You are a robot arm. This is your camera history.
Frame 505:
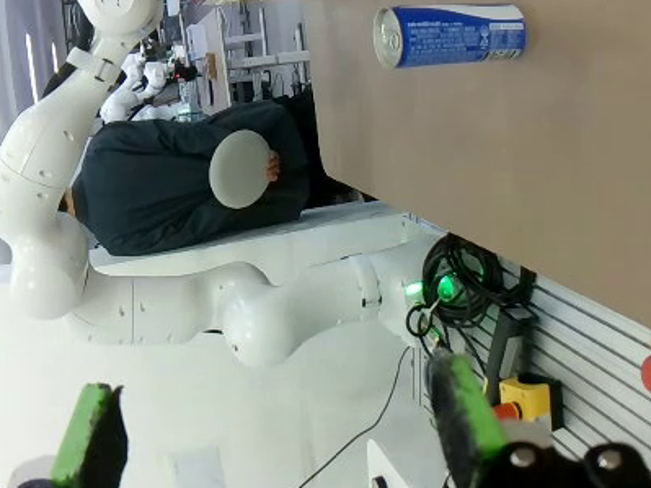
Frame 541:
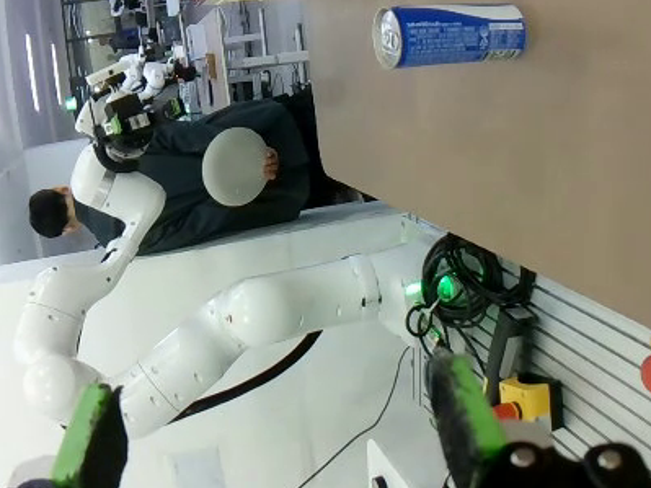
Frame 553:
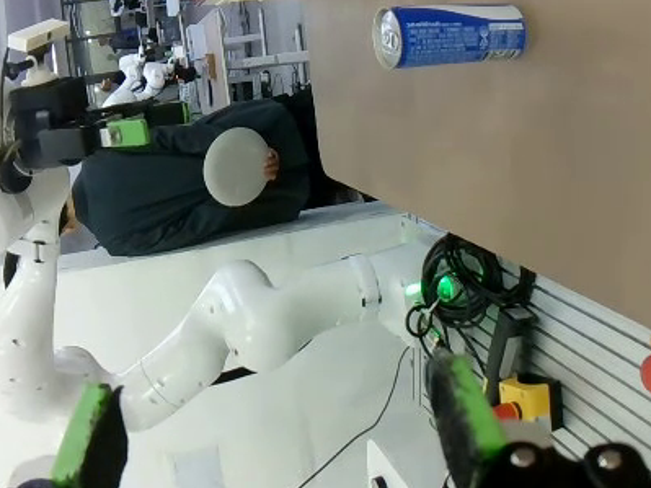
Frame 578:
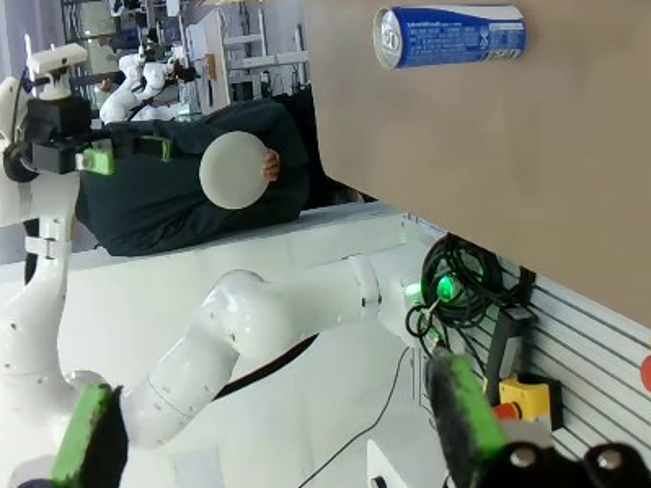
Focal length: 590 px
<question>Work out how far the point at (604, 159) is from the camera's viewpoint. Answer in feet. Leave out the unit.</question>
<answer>1.4</answer>
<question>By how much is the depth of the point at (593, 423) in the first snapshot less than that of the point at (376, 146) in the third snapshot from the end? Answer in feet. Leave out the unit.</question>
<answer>0.6</answer>
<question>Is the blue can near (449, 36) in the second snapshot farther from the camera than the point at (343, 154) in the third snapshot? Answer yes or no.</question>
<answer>No.</answer>
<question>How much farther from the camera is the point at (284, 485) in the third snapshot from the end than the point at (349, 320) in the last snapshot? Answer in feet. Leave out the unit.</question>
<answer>3.4</answer>
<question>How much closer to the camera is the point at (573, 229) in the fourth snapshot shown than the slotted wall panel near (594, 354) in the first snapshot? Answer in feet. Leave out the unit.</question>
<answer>0.6</answer>
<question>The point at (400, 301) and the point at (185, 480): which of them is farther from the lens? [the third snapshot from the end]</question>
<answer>point at (185, 480)</answer>
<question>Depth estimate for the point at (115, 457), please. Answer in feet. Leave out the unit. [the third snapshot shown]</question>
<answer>0.4</answer>
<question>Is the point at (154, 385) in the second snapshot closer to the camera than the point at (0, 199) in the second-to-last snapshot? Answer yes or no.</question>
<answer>No.</answer>
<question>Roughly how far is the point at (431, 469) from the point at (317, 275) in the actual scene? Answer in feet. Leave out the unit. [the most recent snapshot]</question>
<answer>1.5</answer>
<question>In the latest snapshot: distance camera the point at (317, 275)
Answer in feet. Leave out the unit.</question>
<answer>3.1</answer>
